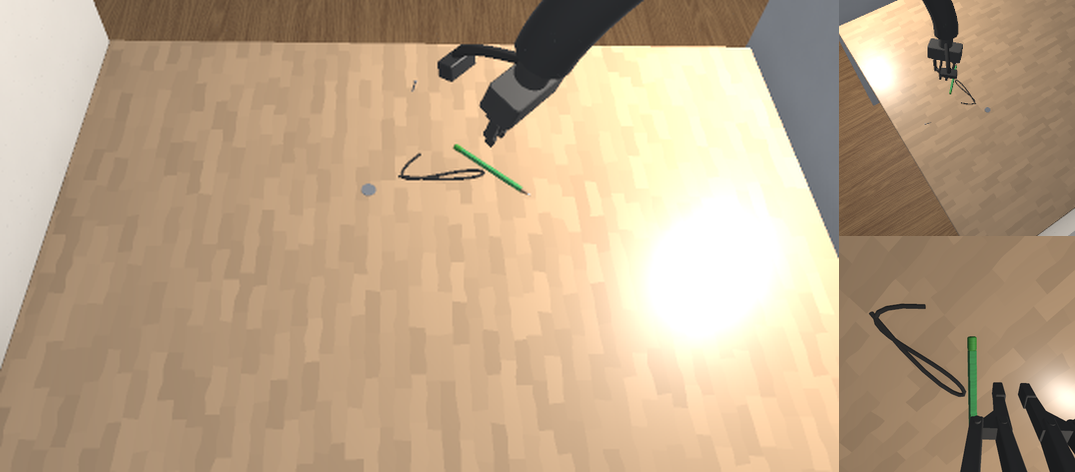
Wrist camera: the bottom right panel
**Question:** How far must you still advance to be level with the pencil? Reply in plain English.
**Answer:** Counting only the direction the gripper points, the pencil is ahead of the jaw tips by 1.8 cm.

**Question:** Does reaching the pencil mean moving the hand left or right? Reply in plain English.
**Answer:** With the gripper as reference, the pencil sits to the left.

